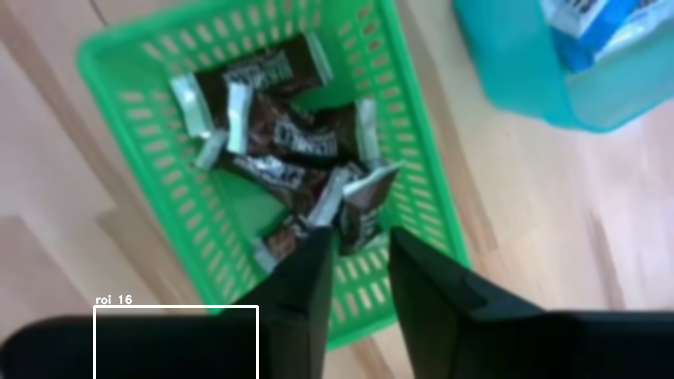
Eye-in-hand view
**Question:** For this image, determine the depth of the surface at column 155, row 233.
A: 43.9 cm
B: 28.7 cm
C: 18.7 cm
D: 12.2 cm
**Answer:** C

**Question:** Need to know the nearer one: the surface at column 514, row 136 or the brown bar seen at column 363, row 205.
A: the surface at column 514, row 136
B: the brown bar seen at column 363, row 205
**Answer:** B

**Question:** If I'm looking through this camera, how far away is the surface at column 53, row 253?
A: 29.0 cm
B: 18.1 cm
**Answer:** B

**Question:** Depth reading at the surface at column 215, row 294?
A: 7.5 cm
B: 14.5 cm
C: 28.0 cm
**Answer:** B

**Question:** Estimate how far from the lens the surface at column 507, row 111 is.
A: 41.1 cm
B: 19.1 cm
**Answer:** B

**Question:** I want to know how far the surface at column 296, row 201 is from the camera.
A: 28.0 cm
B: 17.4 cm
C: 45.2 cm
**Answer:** B

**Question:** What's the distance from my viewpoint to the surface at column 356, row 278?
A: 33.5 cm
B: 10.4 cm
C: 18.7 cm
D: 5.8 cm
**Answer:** C

